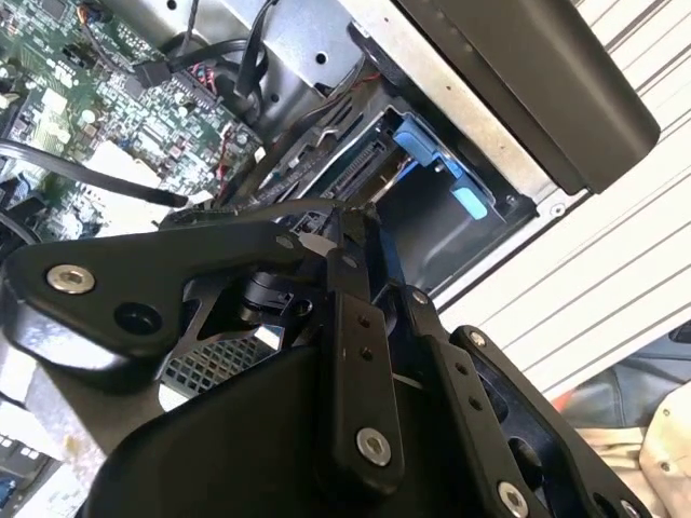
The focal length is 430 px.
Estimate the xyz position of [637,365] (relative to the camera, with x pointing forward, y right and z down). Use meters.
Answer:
(0.674, 0.468, 0.171)

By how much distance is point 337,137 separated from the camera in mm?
186

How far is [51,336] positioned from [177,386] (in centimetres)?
16.9

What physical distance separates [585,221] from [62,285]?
365mm

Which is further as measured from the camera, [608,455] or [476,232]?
[608,455]

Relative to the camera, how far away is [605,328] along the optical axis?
1.284 feet

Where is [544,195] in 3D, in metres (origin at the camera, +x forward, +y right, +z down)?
(0.154, 0.073, -0.023)

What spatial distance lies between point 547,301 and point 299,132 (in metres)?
0.280

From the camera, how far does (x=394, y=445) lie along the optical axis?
0.218 feet

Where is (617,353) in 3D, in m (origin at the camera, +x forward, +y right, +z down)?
(0.407, 0.263, 0.092)

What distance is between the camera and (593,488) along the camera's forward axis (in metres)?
0.080

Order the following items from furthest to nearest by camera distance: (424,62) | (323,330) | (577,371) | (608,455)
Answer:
1. (608,455)
2. (577,371)
3. (424,62)
4. (323,330)

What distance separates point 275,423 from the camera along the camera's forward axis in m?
0.069

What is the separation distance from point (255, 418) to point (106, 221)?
12.29 inches

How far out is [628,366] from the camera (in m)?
0.677

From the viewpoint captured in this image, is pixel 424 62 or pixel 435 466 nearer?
pixel 435 466

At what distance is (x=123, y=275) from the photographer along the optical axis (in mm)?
74

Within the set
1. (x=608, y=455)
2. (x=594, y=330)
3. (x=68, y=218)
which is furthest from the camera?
(x=608, y=455)

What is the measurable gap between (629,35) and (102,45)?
33.9 cm

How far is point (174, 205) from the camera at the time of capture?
0.696 ft

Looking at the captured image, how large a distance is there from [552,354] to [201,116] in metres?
0.372

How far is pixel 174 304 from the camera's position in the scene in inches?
2.92

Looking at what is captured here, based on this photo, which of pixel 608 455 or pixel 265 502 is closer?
pixel 265 502
